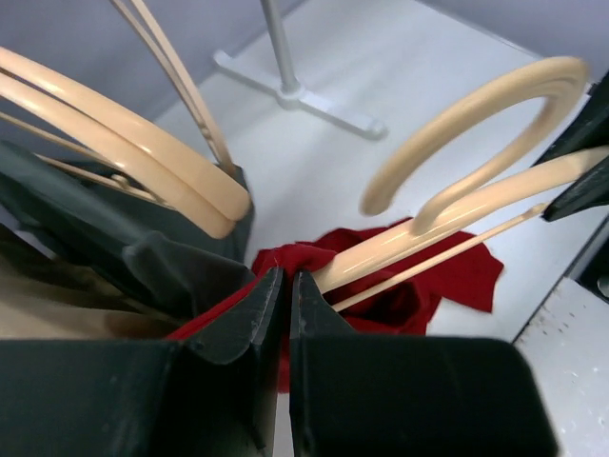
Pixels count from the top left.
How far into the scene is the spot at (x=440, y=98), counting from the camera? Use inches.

26.1

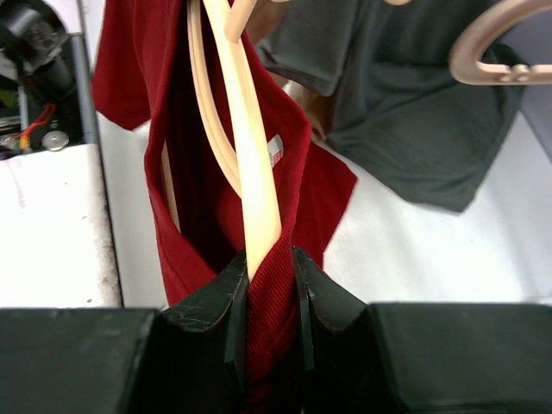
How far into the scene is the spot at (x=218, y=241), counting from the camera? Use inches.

7.4

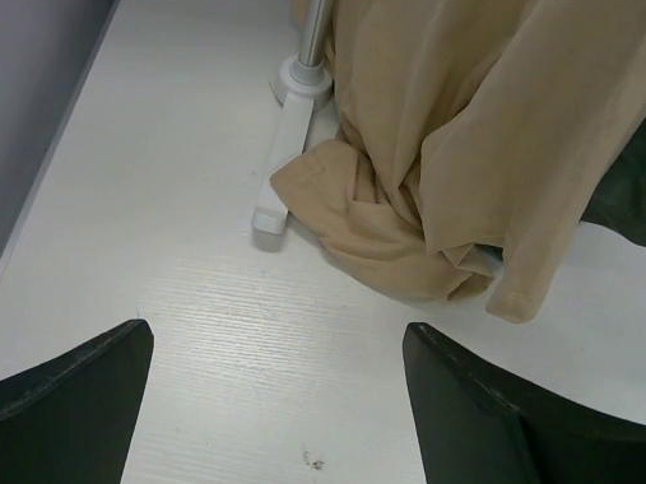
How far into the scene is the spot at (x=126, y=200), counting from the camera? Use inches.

18.0

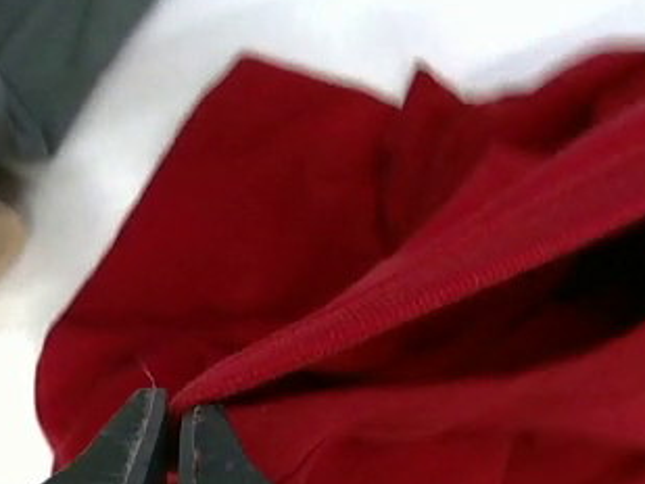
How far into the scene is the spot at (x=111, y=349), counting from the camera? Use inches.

12.1

